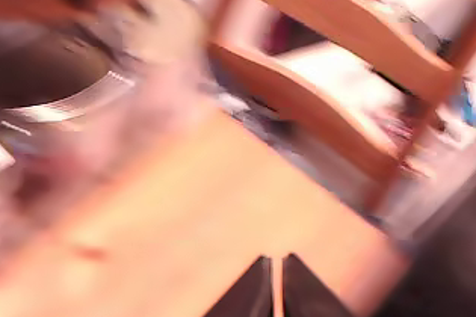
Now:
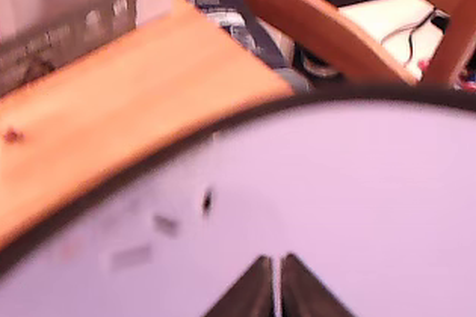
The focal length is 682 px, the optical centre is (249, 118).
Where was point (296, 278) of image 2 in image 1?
on the gripper
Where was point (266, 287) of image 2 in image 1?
on the gripper
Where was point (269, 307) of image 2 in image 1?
on the gripper
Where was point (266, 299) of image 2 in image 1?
on the gripper
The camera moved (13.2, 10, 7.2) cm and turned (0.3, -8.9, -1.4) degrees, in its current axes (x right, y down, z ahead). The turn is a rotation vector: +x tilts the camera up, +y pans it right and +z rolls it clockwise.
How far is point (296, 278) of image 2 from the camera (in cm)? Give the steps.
Same point in image 1: it moves with the camera, so can't triangulate
Depth ≈ 11.9 cm
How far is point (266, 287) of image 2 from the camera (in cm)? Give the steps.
Same point in image 1: it moves with the camera, so can't triangulate
Depth ≈ 11.5 cm
